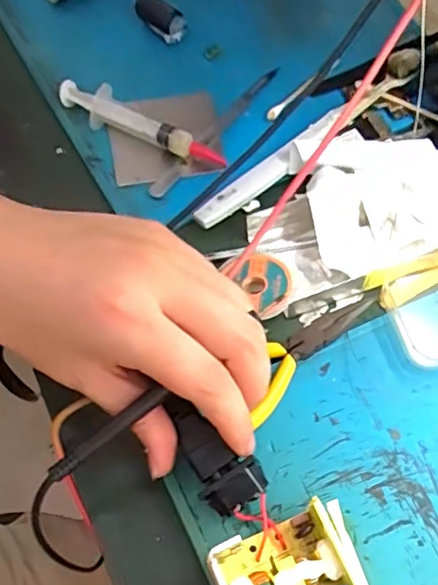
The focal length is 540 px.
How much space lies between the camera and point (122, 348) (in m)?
0.21

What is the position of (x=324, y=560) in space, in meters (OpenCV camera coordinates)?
(0.046, 0.116, 0.210)

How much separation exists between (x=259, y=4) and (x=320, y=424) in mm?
314

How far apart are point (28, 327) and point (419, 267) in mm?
206

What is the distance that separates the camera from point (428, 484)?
24.1 cm

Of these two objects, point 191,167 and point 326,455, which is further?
point 191,167

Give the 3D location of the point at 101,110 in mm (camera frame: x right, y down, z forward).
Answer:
(-68, -100, 382)

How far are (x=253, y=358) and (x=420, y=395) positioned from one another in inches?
4.24

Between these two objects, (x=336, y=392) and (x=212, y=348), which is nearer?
(x=212, y=348)

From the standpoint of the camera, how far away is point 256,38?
43.4cm

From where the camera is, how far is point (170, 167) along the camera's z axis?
37.2 cm

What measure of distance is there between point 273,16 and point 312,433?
30.8cm

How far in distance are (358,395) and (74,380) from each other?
141mm

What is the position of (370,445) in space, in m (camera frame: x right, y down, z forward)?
(0.077, 0.078, 0.256)

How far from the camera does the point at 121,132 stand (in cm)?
38.3

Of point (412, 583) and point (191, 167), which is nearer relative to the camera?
point (412, 583)

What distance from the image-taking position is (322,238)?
32.5cm

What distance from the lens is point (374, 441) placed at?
257 mm

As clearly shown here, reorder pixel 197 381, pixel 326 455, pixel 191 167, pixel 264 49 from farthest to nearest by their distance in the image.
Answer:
pixel 264 49
pixel 191 167
pixel 326 455
pixel 197 381

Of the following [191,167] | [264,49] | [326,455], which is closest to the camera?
[326,455]

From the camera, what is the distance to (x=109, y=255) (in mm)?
228

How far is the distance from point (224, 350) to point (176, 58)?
10.47 inches

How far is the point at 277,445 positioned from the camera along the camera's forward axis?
258 mm
